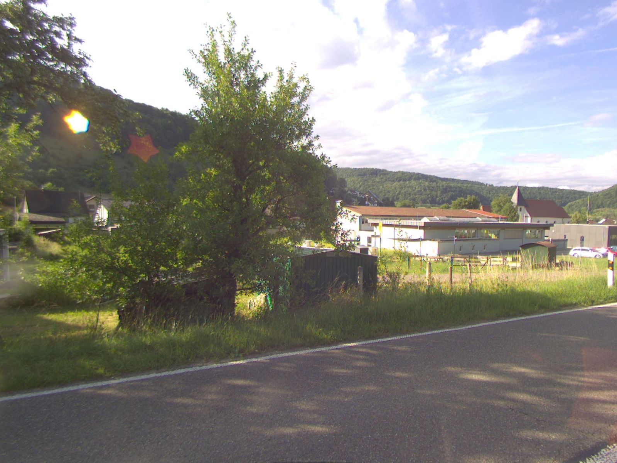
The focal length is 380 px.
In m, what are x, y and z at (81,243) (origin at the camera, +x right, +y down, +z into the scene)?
(-3.95, 0.19, 6.72)

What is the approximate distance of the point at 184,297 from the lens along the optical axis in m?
7.13

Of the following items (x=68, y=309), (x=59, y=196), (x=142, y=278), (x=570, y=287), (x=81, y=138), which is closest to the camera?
(x=142, y=278)

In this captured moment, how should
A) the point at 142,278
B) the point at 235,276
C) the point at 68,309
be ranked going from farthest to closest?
the point at 68,309
the point at 142,278
the point at 235,276

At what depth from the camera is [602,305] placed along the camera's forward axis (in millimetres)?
8005

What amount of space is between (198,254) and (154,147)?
6.71 ft

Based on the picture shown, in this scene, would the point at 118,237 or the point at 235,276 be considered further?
the point at 118,237

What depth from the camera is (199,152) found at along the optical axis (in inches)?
281

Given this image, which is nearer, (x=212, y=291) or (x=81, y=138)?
(x=212, y=291)

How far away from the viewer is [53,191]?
259 ft

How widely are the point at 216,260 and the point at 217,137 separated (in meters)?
2.00

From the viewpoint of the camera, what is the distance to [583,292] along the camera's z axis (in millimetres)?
9058

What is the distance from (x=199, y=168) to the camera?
6891mm

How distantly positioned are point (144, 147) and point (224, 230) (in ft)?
7.03

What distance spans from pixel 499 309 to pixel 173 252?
632 centimetres

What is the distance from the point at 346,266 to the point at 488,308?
11.7 feet

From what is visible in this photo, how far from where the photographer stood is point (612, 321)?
6.55 meters

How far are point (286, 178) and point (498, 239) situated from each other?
6779 centimetres

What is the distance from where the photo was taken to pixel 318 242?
8.32 meters

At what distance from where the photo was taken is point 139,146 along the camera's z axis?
6776mm

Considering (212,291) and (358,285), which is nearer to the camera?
(212,291)

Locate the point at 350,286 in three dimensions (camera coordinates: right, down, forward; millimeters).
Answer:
(897, 1124, 8128)

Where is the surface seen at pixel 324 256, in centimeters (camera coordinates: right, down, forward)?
(38, 59, 936)
